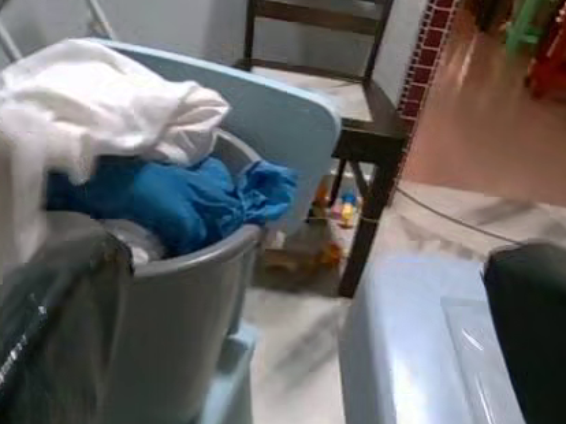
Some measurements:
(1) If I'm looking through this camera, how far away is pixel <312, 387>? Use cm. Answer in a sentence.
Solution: In this image, the depth of pixel <312, 387> is roughly 106.9 centimeters.
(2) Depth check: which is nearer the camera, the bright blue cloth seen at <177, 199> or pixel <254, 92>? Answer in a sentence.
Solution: In the comparison between the bright blue cloth seen at <177, 199> and pixel <254, 92>, the closer to the camera is the bright blue cloth seen at <177, 199>.
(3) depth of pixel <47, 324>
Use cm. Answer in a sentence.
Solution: The camera depth at pixel <47, 324> is 6.7 centimeters.
